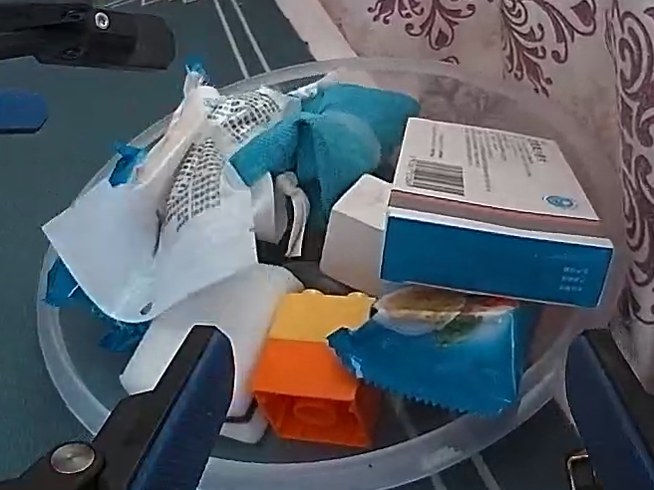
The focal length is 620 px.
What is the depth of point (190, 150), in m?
0.227
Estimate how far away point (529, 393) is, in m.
0.152
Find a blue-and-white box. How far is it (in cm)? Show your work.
Position in the image: (491, 211)
Endpoints: (390, 198), (601, 226)
Size in the image = √((601 − 390)² + (226 − 198)²) = 213 px
True size ≈ 6.1 cm
Depth = focal length × true size / size in the image = 620 × 6.1 / 213 = 17.8 cm
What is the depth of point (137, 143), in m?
0.278
